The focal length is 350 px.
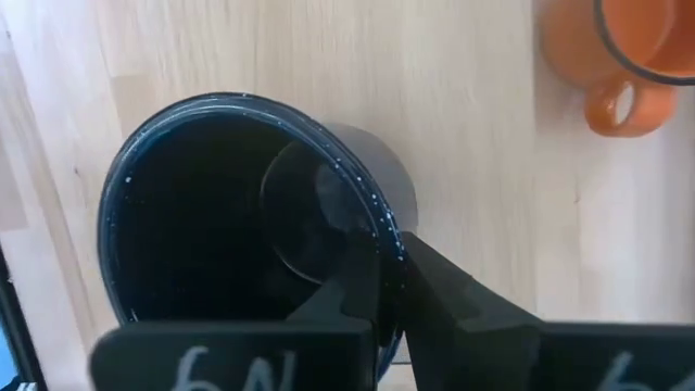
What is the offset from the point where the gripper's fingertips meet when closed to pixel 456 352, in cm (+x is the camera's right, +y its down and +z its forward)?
(0.7, 0.7, -5.2)

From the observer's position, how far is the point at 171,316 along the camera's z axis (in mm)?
119

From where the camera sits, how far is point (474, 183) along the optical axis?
12.53 inches

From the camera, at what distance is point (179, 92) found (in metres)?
0.336

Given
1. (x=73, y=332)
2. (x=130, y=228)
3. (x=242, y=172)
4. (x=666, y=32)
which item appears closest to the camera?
(x=130, y=228)

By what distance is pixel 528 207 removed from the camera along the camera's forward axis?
316 millimetres

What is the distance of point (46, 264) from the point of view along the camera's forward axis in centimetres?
38.9

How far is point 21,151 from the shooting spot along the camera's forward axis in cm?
36.7

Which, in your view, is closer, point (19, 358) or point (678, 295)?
point (678, 295)

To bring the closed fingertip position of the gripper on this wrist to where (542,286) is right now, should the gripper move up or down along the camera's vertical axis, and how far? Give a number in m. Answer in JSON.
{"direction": "down", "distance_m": 0.066}

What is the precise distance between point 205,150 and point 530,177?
11.15 inches

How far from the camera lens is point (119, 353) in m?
0.035

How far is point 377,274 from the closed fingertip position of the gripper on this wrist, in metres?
0.033

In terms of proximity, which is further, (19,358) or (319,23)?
(19,358)

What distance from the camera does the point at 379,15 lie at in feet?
0.990

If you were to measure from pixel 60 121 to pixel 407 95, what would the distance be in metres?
0.349

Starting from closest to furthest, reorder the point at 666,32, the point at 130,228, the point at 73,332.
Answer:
the point at 130,228
the point at 666,32
the point at 73,332

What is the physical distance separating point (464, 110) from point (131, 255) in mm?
277

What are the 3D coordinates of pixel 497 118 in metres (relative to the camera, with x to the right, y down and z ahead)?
(0.131, -0.067, 0.306)

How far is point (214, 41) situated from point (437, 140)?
0.731 ft

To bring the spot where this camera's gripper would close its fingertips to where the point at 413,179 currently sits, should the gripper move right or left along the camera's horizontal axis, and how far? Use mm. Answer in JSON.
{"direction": "right", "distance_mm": 50}

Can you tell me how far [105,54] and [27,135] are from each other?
0.126 meters

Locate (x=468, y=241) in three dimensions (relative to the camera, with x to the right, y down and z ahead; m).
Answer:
(0.113, 0.043, 0.329)

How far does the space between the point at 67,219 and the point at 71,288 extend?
0.262ft

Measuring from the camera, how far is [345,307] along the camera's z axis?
0.197 feet

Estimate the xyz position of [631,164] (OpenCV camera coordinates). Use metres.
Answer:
(0.244, -0.027, 0.299)
